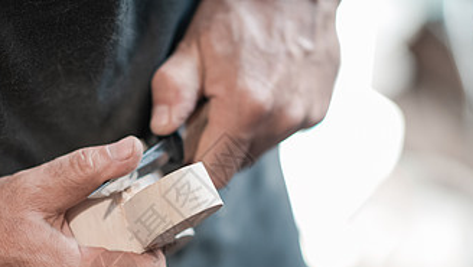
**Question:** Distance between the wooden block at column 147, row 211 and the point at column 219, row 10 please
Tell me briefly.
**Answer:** Roughly 18.5 cm in a straight line.

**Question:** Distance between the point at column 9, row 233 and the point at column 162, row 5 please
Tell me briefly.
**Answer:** Roughly 18.5 cm in a straight line.

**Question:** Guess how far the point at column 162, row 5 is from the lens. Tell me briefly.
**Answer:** The depth is 62.4 cm.

